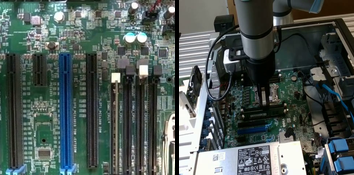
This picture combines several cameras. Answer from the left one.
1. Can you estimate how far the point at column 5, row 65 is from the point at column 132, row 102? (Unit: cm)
approx. 10.7cm
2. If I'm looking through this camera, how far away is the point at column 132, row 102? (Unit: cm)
approx. 18.5cm
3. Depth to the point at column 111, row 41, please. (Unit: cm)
approx. 18.7cm
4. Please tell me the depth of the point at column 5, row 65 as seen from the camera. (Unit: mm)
approx. 190mm
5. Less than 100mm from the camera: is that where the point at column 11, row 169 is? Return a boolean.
false
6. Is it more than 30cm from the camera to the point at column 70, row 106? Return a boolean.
false
